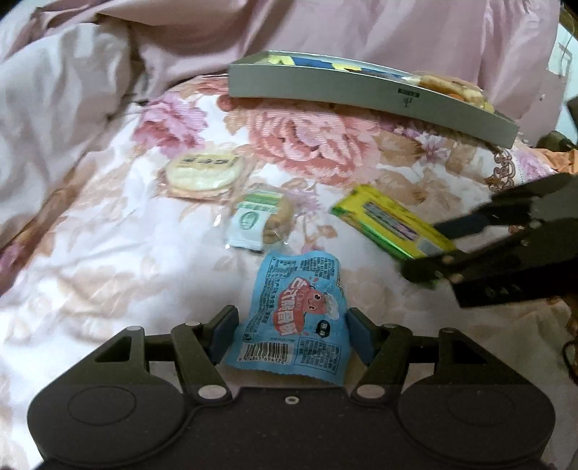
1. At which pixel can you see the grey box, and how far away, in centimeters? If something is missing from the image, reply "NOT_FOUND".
x=361, y=92, 22.7 cm
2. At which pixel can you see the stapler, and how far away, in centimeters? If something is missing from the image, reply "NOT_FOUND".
NOT_FOUND
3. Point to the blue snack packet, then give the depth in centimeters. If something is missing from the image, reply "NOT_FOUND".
x=294, y=318, 13.4 cm
